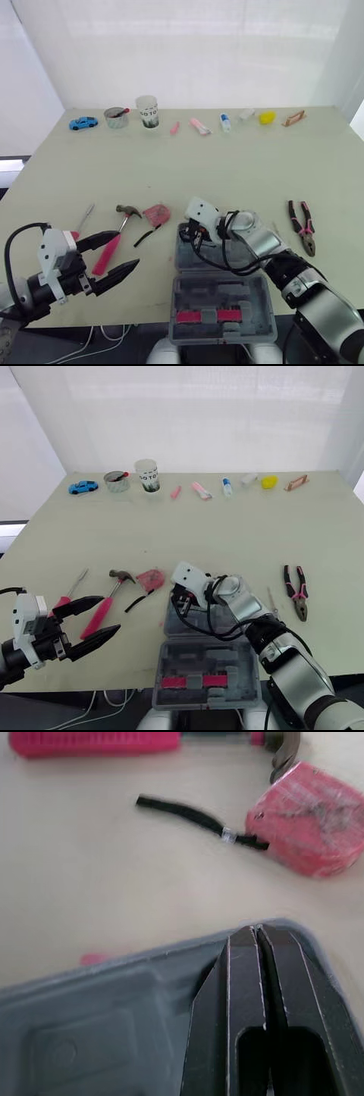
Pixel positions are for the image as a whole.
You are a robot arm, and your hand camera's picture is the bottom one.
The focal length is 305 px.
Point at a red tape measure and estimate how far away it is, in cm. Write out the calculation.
Position in the image: (315, 809)
Opposite edges: (272, 785), (357, 858)
Span in the image = √((357 − 272)² + (858 − 785)²) = 112 px
Real span ≈ 5.5 cm
Distance = focal length × real span / span in the image = 305 × 5.5 / 112 = 15.0 cm
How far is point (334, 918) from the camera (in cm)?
12.8
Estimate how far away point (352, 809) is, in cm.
14.5
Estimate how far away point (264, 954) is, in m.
0.078
